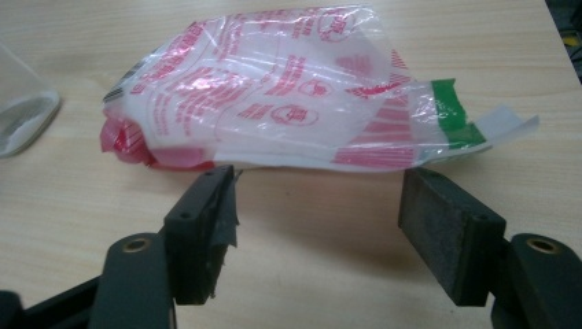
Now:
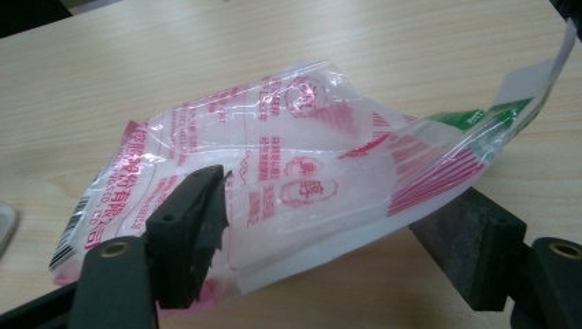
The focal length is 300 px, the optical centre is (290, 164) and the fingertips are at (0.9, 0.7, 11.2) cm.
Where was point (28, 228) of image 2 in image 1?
[69, 110]
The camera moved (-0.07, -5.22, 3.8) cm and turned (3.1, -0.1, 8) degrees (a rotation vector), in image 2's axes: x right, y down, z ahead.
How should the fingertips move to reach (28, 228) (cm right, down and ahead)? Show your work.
Same point in image 1: (69, 110)
Lens distortion: small
With the camera's turn undone = (69, 110) rotated by (-3.1, 0.1, -8) degrees = (67, 158)
Disparity in y = 158 - 228 = -70 px
Pixels from centre = 158 - 164 = -6 px
Depth = (focal length * move down - pixels from centre * move ahead) / disparity = (300 * (-5.22) - (-6) * 3.8) / (-70) = (-1566 - (-22.8)) / (-70) = -1543.2 / (-70) = 22.0 cm
Right of the camera ~ -19.5 cm
Down from the camera ~ 4.8 cm
From the fingertips = (right, down, depth) - fingertips = (-19.5, 4.8, 22.0) - (0.9, 0.7, 11.2) = (-20.4, 4.1, 10.8) cm
Would the fingertips close on that exact spot? no
